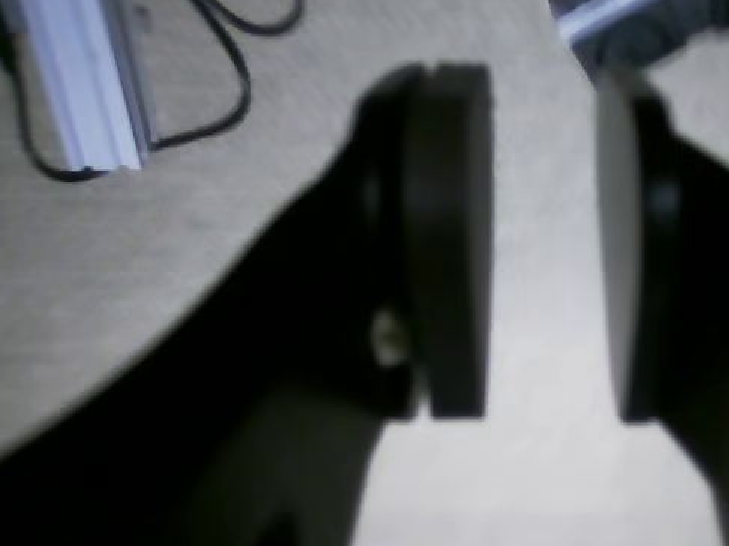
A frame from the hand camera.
what is distance of the spot at pixel [333, 60] to the camera
(Unit: m) Round it. Use a full sentence.
The spot at pixel [333, 60] appears at a camera distance of 0.75m.

Need to know the nearer one: the spot at pixel [527, 216] or the spot at pixel [217, 11]. Use a full sentence.
Comparing the spot at pixel [527, 216] with the spot at pixel [217, 11], the nearer to the camera is the spot at pixel [217, 11].

What's the distance to the spot at pixel [153, 286] from the camera position in m? Round it. Use a full sentence.
The range from the camera to the spot at pixel [153, 286] is 0.94m.

What's the z-distance of the spot at pixel [542, 292] from the camera in m? Round it. Use a full sentence.
The camera is separated from the spot at pixel [542, 292] by 0.92m.

Tell me how far into the scene the spot at pixel [288, 156] sits, measured from the camera. (Unit: m) Round it. Use a full sentence.
The spot at pixel [288, 156] is at a depth of 0.82m.

Looking at this photo, what's the depth of the spot at pixel [162, 65] in m? Round it. Use a full sentence.
In camera coordinates, the spot at pixel [162, 65] has a depth of 0.76m.

